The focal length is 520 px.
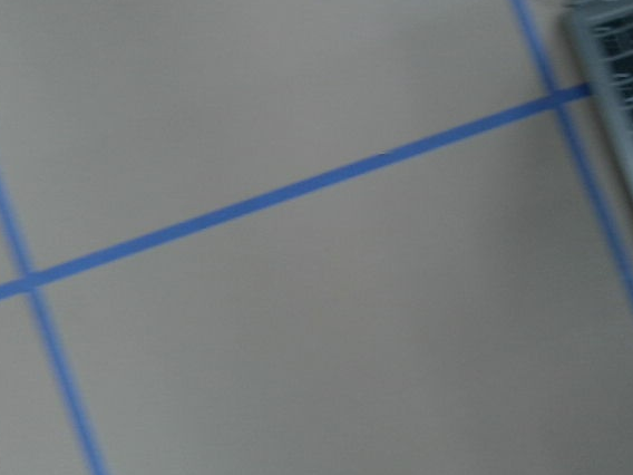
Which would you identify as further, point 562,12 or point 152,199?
point 562,12

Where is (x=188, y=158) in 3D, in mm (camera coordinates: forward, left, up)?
(364, 90, 56)

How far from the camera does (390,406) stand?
365 millimetres

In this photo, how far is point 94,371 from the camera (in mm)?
354

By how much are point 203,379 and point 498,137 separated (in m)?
0.272

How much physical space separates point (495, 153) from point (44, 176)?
321 millimetres

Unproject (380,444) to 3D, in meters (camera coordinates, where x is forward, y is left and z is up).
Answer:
(0.363, -0.045, -0.145)

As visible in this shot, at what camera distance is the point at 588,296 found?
37.7 cm

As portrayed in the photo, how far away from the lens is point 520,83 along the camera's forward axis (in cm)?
38.1

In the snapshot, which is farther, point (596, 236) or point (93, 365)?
point (596, 236)

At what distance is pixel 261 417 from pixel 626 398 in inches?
10.31

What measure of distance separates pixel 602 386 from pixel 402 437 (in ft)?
0.487

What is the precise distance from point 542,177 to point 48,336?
0.368 meters

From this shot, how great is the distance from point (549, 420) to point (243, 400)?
0.714 ft

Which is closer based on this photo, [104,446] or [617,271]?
[104,446]

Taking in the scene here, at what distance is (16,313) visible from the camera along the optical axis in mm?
354

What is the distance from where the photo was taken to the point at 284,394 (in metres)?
0.361

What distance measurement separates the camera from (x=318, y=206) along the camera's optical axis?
36.8cm

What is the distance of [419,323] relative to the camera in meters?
0.369

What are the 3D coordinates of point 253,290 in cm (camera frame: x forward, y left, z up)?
(36.3, 4.4, -3.7)

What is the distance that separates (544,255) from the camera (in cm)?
37.6
